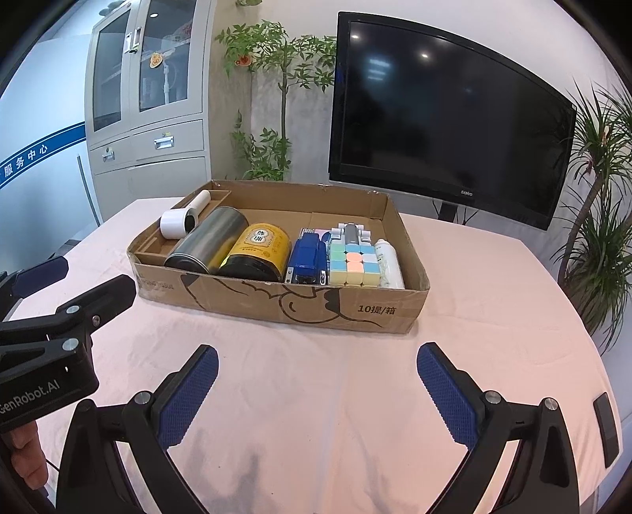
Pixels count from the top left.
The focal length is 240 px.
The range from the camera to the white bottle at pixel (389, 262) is 38.0 cm.
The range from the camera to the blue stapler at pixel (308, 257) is 37.0 cm.
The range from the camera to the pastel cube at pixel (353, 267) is 34.1 cm.
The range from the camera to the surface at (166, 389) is 6.9 cm.
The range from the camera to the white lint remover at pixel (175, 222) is 40.7 cm.
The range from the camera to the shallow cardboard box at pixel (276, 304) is 31.6 cm.
